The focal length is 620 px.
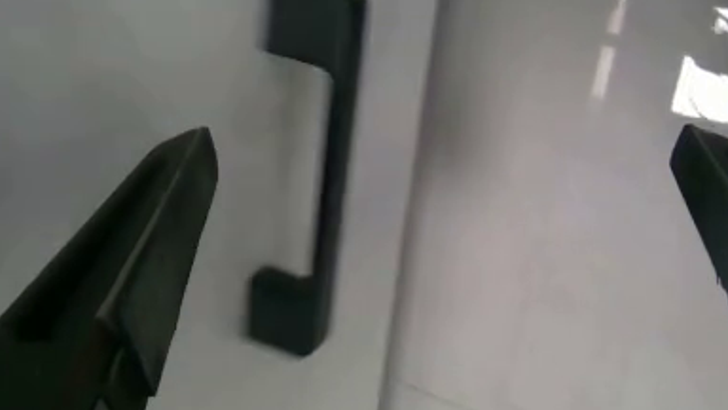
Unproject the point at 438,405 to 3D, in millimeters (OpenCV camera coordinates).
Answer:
(89, 238, 747)

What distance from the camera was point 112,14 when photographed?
0.740 feet

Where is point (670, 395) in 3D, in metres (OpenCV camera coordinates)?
(0.302, 0.188, 0.601)

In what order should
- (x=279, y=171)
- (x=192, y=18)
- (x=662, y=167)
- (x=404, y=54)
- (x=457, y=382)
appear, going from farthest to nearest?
(x=457, y=382)
(x=662, y=167)
(x=404, y=54)
(x=279, y=171)
(x=192, y=18)

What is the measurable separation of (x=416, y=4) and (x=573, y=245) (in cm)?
30.0

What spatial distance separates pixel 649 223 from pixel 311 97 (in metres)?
0.367

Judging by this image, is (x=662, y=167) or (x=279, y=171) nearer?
(x=279, y=171)

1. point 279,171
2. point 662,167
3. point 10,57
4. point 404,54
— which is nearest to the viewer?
point 10,57

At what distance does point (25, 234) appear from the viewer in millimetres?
222

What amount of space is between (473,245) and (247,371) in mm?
335

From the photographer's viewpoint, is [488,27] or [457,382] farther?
[457,382]

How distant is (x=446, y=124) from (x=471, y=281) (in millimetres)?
174

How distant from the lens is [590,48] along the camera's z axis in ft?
1.769

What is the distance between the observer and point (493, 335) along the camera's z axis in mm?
679

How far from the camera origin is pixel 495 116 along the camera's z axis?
60.1 centimetres

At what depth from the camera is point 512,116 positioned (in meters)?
0.593

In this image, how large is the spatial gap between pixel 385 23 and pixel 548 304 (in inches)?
14.40

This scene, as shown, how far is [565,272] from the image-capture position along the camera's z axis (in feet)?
2.018

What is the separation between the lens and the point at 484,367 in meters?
0.697

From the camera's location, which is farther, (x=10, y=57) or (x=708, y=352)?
(x=708, y=352)

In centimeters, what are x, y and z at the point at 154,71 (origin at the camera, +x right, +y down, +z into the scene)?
(-8.4, -5.4, 25.0)

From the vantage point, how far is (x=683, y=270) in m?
0.558

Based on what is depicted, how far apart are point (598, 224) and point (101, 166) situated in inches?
18.60
